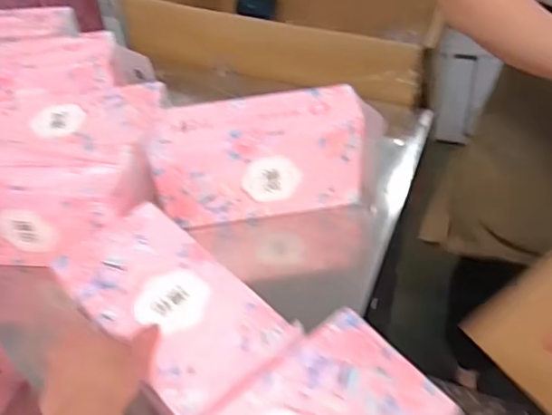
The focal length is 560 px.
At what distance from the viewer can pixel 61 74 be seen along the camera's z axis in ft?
2.596

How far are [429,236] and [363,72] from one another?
0.913 ft

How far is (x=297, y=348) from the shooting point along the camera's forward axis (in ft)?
1.626

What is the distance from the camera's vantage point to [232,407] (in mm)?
459

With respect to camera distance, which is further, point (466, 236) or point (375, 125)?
point (466, 236)

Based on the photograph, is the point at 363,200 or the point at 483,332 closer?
the point at 483,332

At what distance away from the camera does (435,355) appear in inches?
52.16

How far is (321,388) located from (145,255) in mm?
234

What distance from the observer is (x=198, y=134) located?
663 millimetres

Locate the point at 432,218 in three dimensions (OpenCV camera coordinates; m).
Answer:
(0.244, 0.018, 0.879)

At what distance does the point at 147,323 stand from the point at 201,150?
218 millimetres

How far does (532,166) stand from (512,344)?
26.3 cm

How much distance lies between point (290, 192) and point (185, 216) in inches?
5.37

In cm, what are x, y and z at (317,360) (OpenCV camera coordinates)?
(3.6, 13.2, 48.7)

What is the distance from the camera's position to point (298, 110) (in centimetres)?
67.8

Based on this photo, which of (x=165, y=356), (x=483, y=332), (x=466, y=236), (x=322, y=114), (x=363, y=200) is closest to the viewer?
(x=165, y=356)

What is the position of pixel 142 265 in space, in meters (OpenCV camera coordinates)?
(-0.138, 0.059, 0.581)

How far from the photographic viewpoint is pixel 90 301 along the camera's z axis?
0.557 m

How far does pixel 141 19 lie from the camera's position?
993 mm

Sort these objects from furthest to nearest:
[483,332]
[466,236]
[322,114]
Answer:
[466,236] > [322,114] > [483,332]

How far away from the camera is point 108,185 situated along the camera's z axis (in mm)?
627

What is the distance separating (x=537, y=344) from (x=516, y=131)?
0.959ft

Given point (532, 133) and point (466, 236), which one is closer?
point (532, 133)
